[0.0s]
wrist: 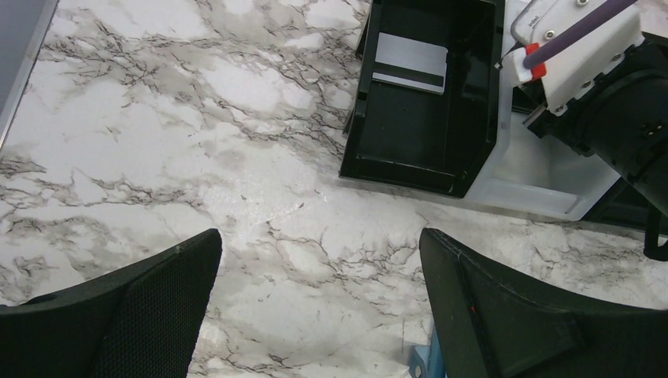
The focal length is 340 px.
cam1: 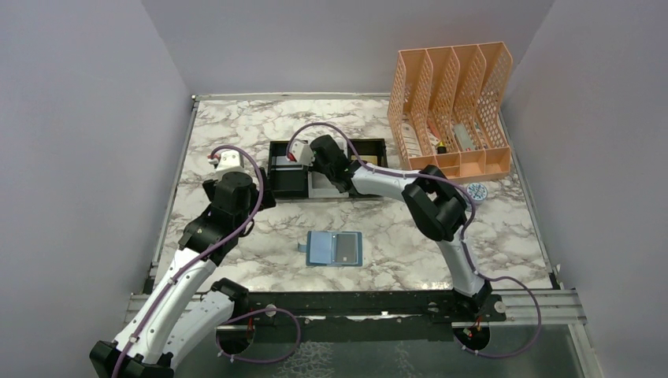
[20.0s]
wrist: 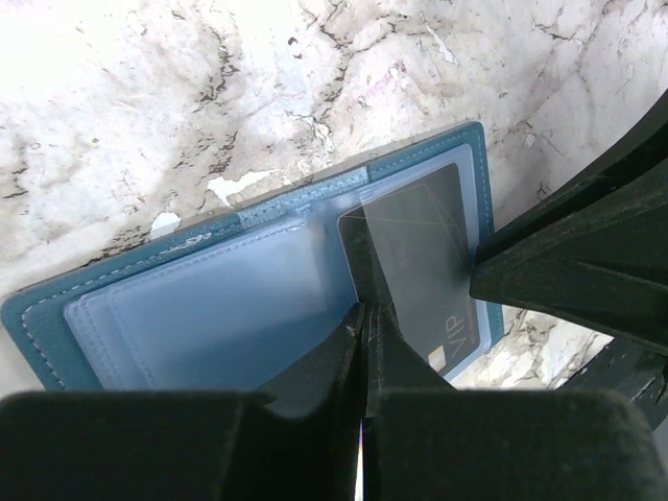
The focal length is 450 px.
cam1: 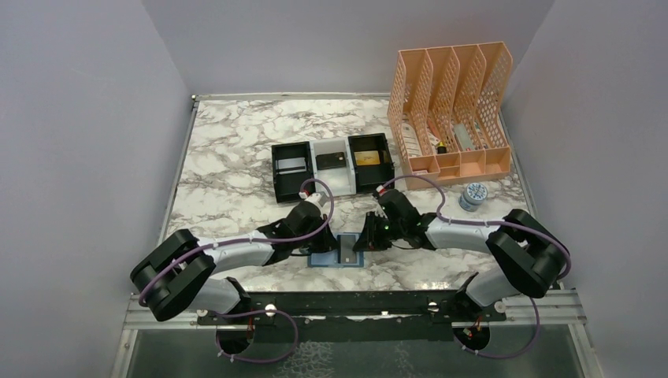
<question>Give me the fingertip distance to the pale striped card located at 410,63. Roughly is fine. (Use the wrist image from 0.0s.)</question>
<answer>About 28 centimeters.</answer>
